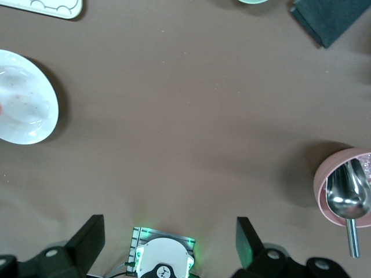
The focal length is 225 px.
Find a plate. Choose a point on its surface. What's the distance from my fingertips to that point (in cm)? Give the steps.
Where the fingertips would meet: at (172, 221), depth: about 16.4 cm
Plate: at (23, 110), depth: about 56.4 cm
Ahead = object depth - fingertip depth = 56.4 - 16.4 = 40.0 cm
Right of the fingertips: about -40.5 cm
Down from the fingertips: about -13.4 cm
Distance = sqrt(ahead^2 + right^2 + down^2) = sqrt(40.0^2 + (-40.5)^2 + (-13.4)^2) = 58.5 cm
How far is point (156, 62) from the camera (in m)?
0.51
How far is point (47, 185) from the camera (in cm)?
65.1
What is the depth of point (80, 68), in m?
0.52
